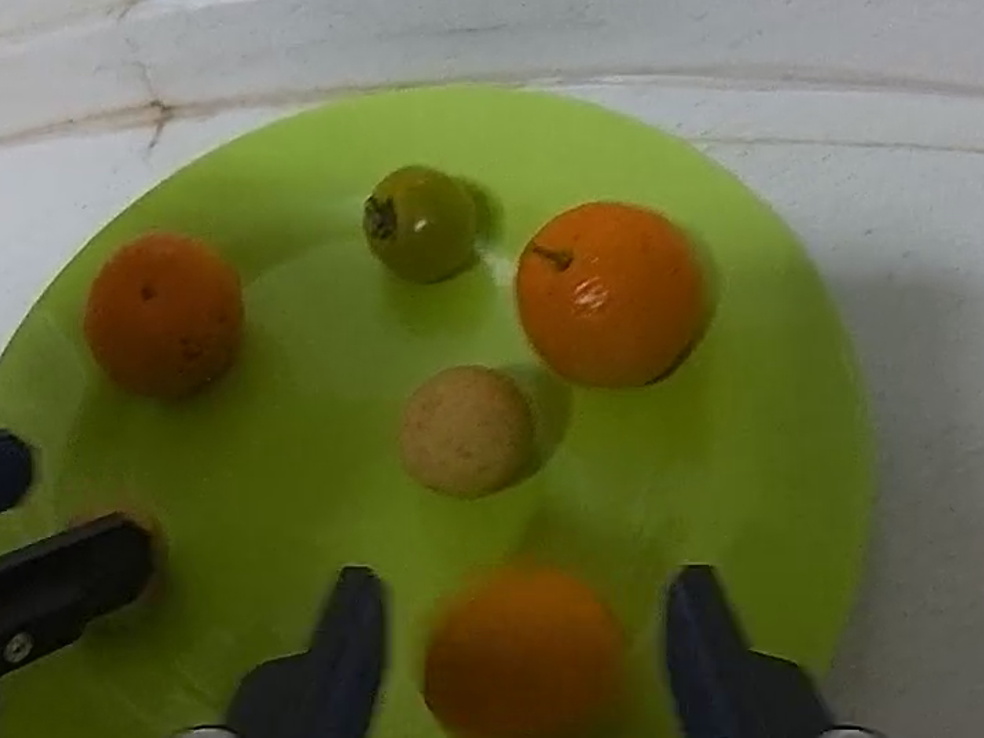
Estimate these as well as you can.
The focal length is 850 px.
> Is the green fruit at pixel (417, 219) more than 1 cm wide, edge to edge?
yes
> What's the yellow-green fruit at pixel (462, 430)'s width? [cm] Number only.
2.7
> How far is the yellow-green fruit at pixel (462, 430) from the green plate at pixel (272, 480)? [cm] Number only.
5.3
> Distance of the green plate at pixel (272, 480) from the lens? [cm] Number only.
18.9
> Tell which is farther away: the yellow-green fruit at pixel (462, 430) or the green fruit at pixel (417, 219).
green fruit
